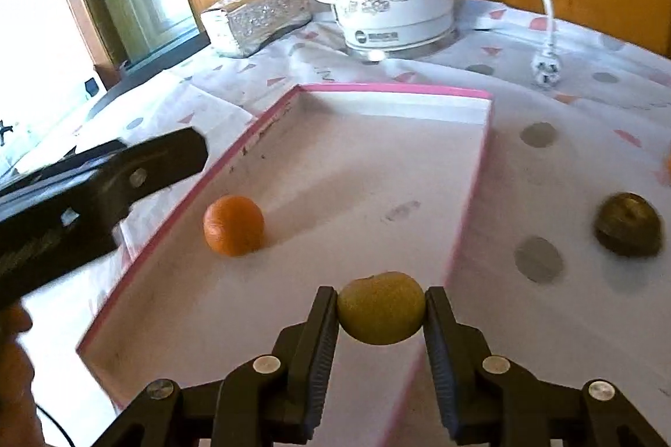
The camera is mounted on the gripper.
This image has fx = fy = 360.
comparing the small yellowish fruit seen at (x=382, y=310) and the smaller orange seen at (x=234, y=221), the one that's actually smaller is the small yellowish fruit.
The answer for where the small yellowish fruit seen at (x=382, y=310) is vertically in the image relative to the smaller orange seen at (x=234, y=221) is down.
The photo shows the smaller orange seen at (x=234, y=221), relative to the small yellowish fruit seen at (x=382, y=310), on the left.
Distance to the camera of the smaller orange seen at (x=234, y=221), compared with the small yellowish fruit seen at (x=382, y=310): farther.
